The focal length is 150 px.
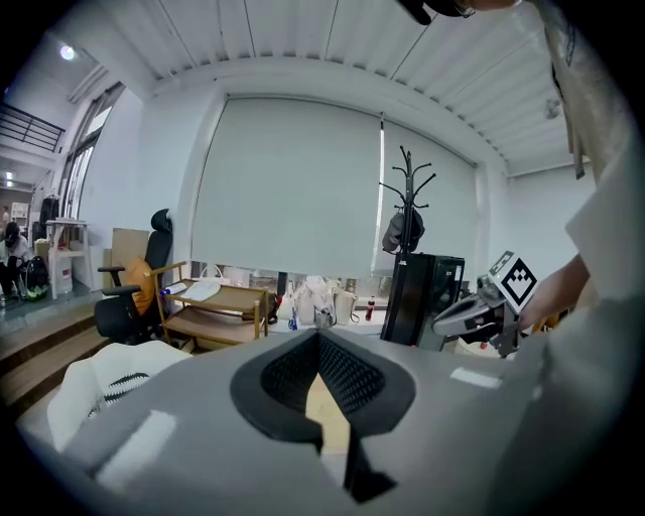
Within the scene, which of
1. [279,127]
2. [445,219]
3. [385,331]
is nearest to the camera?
[385,331]

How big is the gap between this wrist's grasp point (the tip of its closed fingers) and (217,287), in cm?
103.0

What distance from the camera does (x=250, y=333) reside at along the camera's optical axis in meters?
0.837

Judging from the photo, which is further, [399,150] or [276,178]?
[399,150]

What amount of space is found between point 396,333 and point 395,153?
171.1cm

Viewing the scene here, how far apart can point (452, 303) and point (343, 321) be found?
34.14 inches

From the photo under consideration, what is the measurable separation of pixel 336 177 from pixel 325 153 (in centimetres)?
26.1

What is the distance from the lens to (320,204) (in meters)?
1.291

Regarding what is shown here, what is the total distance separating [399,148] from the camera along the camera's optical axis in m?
1.354

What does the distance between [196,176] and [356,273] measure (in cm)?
175.3

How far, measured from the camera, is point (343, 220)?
52.26 inches

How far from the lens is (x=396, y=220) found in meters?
0.939

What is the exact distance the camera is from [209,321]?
2.786 feet

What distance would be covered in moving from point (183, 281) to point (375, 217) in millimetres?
1652

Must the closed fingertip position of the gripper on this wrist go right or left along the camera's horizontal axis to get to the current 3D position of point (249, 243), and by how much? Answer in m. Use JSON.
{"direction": "left", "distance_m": 0.614}

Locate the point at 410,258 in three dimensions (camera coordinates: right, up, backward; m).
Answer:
(0.631, -0.028, -0.958)

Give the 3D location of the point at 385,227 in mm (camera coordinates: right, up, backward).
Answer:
(639, 265, -1389)

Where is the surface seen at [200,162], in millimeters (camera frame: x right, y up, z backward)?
(-1111, 856, -1065)

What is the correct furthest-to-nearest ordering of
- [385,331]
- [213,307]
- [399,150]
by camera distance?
[399,150], [385,331], [213,307]

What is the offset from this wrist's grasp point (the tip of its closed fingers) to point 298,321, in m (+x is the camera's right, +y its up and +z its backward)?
(-0.175, -0.492, -1.045)

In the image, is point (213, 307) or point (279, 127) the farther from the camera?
point (279, 127)

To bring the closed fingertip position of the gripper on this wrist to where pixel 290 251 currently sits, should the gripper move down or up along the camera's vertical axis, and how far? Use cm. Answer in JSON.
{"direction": "up", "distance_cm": 8.0}

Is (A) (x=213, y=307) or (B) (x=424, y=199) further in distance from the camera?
(B) (x=424, y=199)

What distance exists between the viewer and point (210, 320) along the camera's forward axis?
2.826 ft

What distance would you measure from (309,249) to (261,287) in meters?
0.811

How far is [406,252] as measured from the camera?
35.23 inches

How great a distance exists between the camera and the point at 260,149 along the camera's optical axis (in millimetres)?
1181
